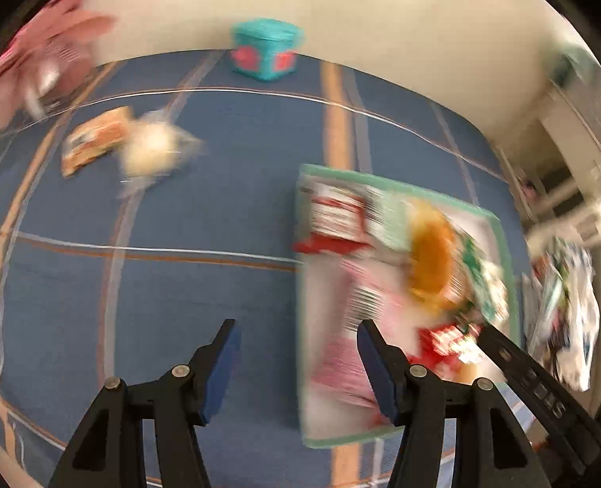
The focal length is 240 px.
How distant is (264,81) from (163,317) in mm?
322

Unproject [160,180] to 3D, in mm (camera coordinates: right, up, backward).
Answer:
(-135, 64, -202)

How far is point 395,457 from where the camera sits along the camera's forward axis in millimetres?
150

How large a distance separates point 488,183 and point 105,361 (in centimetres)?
58.7

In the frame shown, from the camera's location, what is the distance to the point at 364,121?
0.957ft

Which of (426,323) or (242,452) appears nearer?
(242,452)

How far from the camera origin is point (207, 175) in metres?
0.214

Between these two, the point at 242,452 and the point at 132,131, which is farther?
the point at 132,131

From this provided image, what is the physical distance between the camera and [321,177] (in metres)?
0.214

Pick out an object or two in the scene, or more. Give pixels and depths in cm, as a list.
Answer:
- snacks (140, 149): 16.7 cm

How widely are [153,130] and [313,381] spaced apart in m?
0.247

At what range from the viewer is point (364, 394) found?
14.7cm

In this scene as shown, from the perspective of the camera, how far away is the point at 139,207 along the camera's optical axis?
0.188 metres

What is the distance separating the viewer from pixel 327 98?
29.5 cm

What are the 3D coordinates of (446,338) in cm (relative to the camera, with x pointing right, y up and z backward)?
(14.3, -8.9, -19.2)

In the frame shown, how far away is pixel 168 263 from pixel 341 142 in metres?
0.225

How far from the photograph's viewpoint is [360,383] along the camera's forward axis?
0.144 metres

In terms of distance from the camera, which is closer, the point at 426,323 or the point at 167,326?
the point at 167,326
